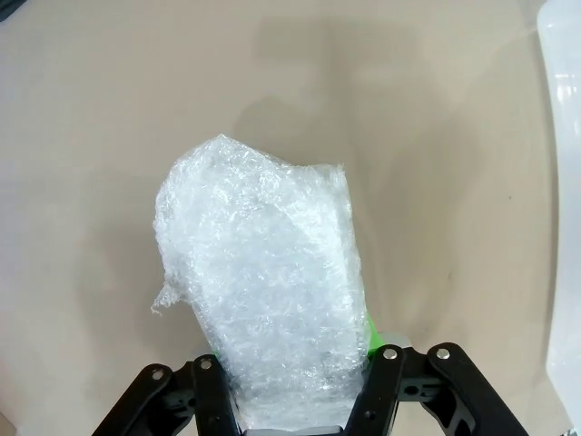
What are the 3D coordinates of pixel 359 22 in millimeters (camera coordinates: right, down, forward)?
(32, -97, 138)

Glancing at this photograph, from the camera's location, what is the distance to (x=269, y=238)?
9.5 cm

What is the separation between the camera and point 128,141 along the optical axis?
154mm

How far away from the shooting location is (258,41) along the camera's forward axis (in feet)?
0.461

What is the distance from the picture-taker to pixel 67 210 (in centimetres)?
16.5

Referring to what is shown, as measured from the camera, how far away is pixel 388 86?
0.148 meters

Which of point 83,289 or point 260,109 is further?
point 83,289

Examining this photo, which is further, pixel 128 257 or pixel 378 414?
pixel 128 257

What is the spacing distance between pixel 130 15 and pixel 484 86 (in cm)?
19.1

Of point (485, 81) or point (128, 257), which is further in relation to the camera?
point (128, 257)

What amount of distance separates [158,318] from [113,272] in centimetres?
4.0

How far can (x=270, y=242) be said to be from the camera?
9.5cm

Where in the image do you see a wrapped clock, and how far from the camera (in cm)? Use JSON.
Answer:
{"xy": [263, 300], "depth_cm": 9.9}

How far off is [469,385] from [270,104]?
14.2cm

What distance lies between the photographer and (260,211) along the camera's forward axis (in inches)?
3.67

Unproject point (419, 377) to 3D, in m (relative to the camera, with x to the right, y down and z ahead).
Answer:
(0.041, 0.050, 0.094)

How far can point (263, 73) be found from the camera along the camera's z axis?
0.478 ft

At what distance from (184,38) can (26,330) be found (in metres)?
0.249
